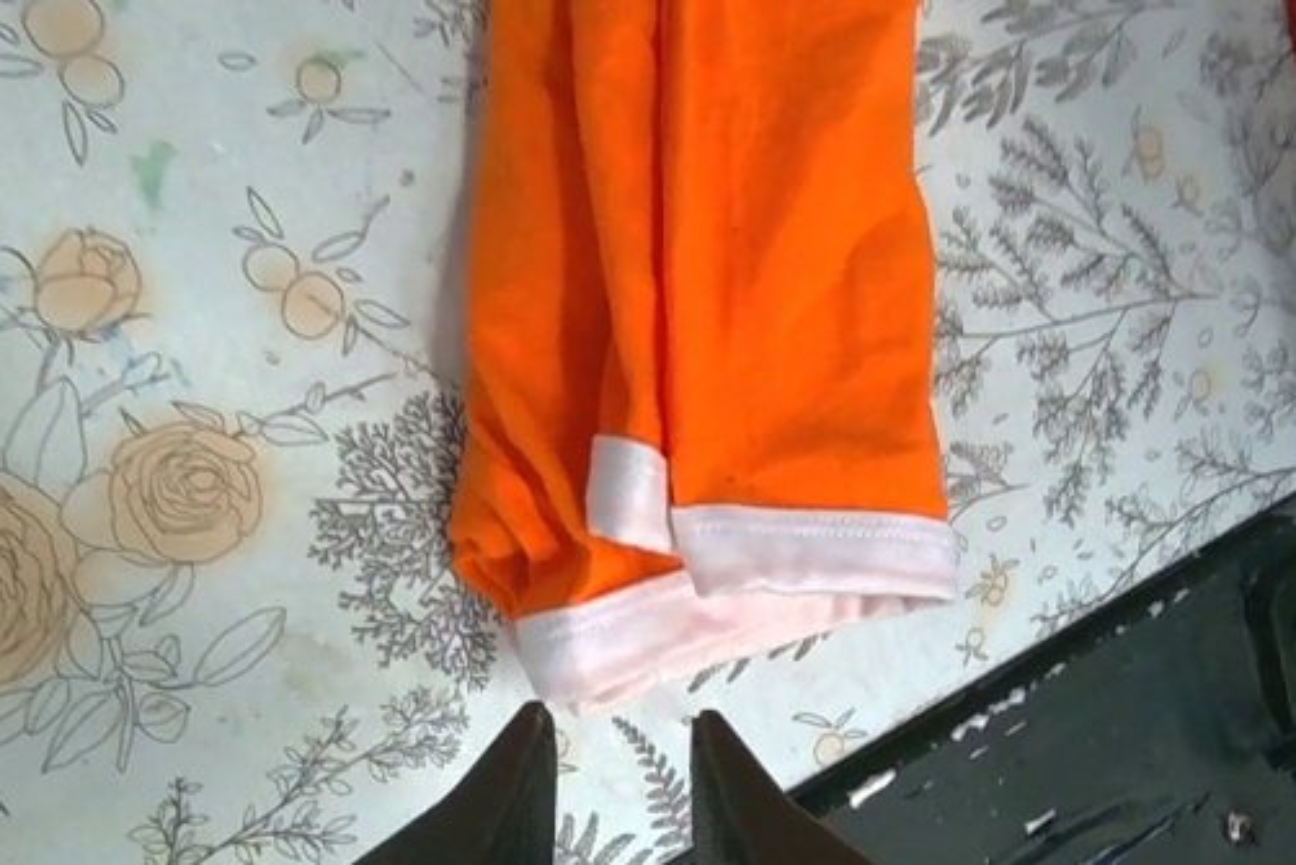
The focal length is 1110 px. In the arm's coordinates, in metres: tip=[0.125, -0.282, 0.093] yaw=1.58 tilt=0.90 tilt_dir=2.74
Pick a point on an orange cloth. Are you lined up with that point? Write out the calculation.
Orange cloth: pixel (703, 507)
Where the gripper would land, going straight down: (438, 654)
Error right in the image ≈ 0.041 m
Error up in the image ≈ 0.031 m
Image right, in the arm's axes = (cos(yaw), sin(yaw)) = (cos(1.58), sin(1.58)) = (-0.009, 1.000)
Image up, in the arm's axes = (-sin(yaw), cos(yaw)) = (-1.000, -0.009)
Move = error right · image right + error up · image up = 0.041 · (-0.009, 1.000) + 0.031 · (-1.000, -0.009) = (-0.031, 0.041) m
Goal = tip + move = (0.125, -0.282) + (-0.031, 0.041) = (0.094, -0.241) m
Length of the move = √((-0.031)² + 0.041²) = 0.051 m
Lined up (within 0.02 m)? 0.051 ≥ 0.02, so no
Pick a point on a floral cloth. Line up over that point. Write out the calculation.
Floral cloth: pixel (24, 649)
Where the gripper would land, going straight down: (438, 654)
Error right in the image ≈ -0.075 m
Error up in the image ≈ 0.006 m
Image right, in the arm's axes = (cos(yaw), sin(yaw)) = (cos(1.58), sin(1.58)) = (-0.009, 1.000)
Image up, in the arm's axes = (-sin(yaw), cos(yaw)) = (-1.000, -0.009)
Move = error right · image right + error up · image up = -0.075 · (-0.009, 1.000) + 0.006 · (-1.000, -0.009) = (-0.005, -0.075) m
Goal = tip + move = (0.125, -0.282) + (-0.005, -0.075) = (0.120, -0.357) m
Length of the move = √((-0.005)² + (-0.075)²) = 0.075 m
Lined up to begin with (within 0.02 m)? 0.075 ≥ 0.02, so no
